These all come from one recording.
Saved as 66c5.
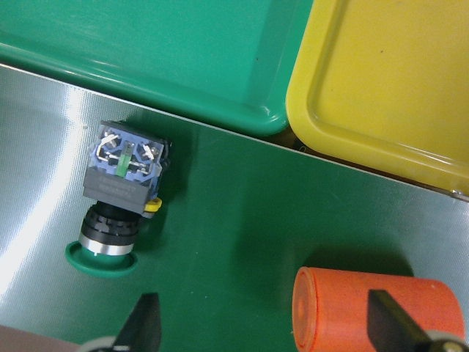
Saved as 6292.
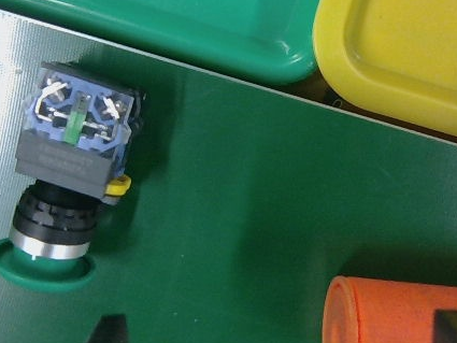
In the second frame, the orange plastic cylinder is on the right.
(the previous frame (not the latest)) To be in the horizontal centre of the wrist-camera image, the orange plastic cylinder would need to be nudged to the left.
